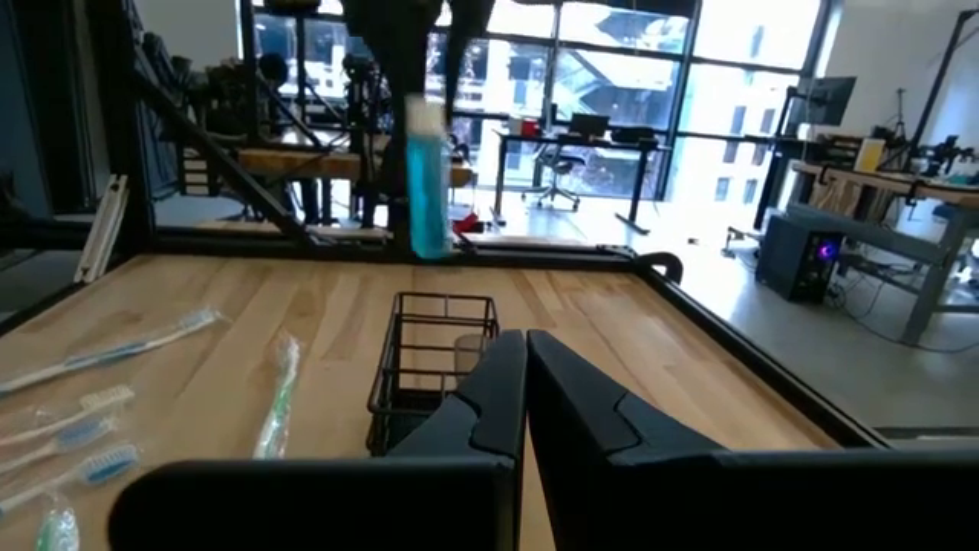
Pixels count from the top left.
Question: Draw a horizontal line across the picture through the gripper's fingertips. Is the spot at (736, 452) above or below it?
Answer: below

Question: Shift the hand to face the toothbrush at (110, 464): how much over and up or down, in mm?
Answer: left: 251 millimetres, then down: 171 millimetres

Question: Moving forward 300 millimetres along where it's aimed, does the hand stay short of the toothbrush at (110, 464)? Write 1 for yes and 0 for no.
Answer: 0

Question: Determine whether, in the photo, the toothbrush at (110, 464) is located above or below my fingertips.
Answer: below

